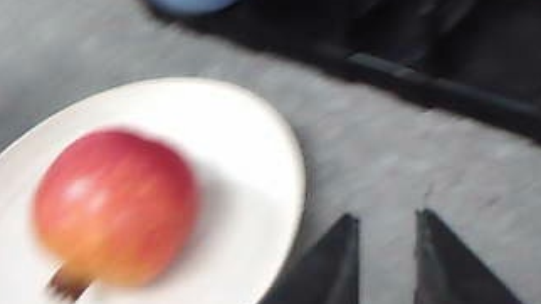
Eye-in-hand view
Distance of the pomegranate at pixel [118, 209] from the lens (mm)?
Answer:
363 mm.
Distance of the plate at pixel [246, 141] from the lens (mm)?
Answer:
444 mm.
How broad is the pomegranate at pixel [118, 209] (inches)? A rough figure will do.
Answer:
3 in.
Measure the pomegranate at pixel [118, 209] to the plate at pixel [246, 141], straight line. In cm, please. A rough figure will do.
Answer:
10 cm.
